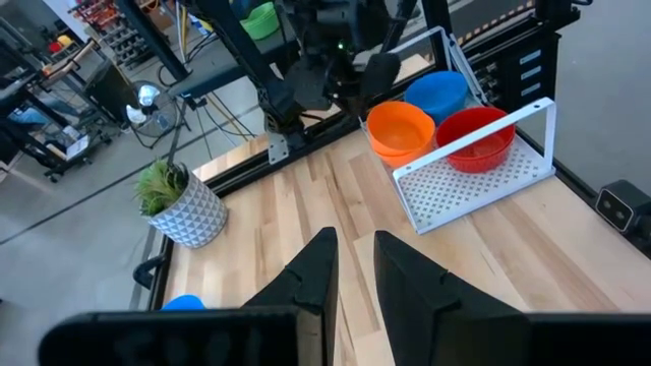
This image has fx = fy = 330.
How much is the distance from the surface at <350, 70> to the surface at <234, 105>? Answer in a sentence.
Answer: A string stretched from the surface at <350, 70> to the surface at <234, 105> would measure 3.02 metres.
Give me the depth of the surface at <67, 303>. Answer in a sentence.
Answer: Along the camera's viewing axis, the surface at <67, 303> is 2.26 metres out.
For this image, determine the depth of the surface at <530, 189>. Answer in a sentence.
Answer: From the lens, the surface at <530, 189> is about 0.48 metres away.
Measure how far the surface at <530, 189> and the surface at <67, 303> are from each other. Answer in a sentence.
Answer: The straight-line distance between the surface at <530, 189> and the surface at <67, 303> is 2.87 metres.
Give me the depth of the surface at <350, 70>. Answer in a sentence.
Answer: The surface at <350, 70> has a depth from the camera of 0.47 metres.
how far is it the surface at <428, 219> to the surface at <182, 153>
Answer in a sentence.
Answer: From the surface at <428, 219> to the surface at <182, 153> it is 2.97 metres.
Tell me how far into the scene the surface at <182, 153> sits, measured from the camera. Answer in a sentence.
Answer: The camera sees the surface at <182, 153> at a depth of 3.05 metres.
